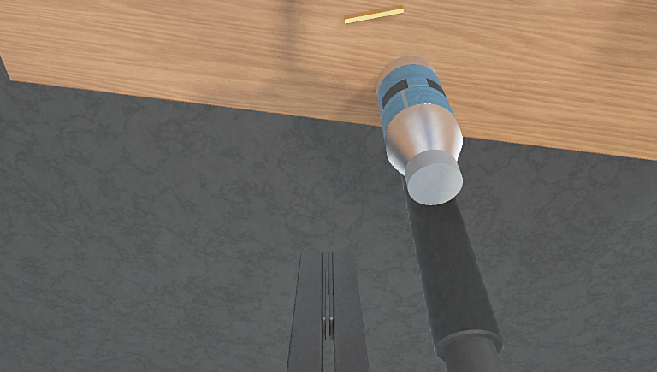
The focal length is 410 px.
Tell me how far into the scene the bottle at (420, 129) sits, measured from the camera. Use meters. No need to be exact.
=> 0.24 meters
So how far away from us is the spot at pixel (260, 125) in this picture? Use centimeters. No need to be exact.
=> 112 centimeters
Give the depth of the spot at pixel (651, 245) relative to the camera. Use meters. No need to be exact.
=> 1.42 meters
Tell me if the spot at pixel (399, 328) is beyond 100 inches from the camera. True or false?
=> false
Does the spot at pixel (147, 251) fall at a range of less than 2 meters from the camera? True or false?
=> true
